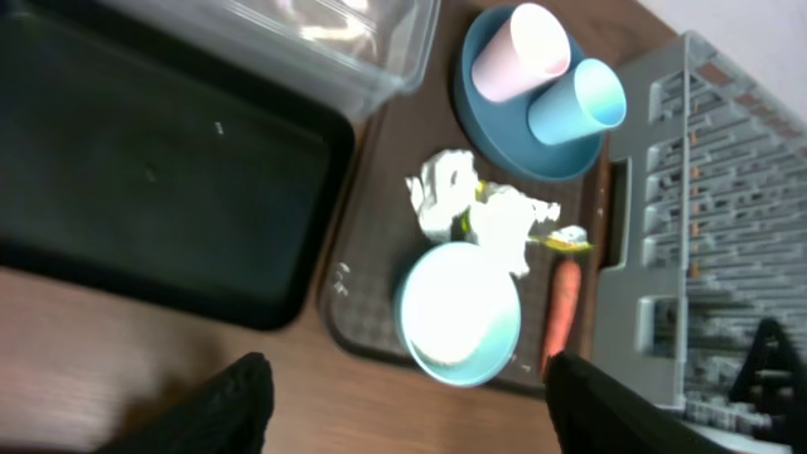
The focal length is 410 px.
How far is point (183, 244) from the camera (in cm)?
30.7
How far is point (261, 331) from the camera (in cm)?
31.7
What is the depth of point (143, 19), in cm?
29.1
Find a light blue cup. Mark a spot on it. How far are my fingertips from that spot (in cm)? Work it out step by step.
Where the fingertips would meet: at (402, 373), depth ≈ 9.5 cm
Light blue cup: at (581, 107), depth ≈ 40.8 cm
Forward = object depth - fingertip depth = 40.8 - 9.5 = 31.3 cm
Right of the fingertips ≈ 17.6 cm
Down from the fingertips ≈ -15.4 cm
Distance = sqrt(forward^2 + right^2 + down^2) = sqrt(31.3^2 + 17.6^2 + (-15.4)^2) = 39.1 cm
